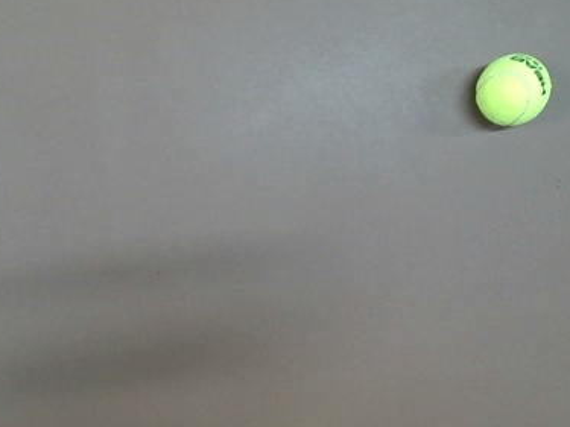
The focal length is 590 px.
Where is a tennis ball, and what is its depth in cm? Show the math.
Location: (513, 88)
Edge pixels: (513, 53), (513, 125)
Size in pixels = 125 - 53 = 72 px
Actual size ~ 6.6 cm
Depth = focal length * actual size / size in pixels = 590 * 6.6 / 72 = 54.1 cm
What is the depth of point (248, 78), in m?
0.60
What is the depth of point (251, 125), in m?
0.61
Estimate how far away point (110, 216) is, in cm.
63.1
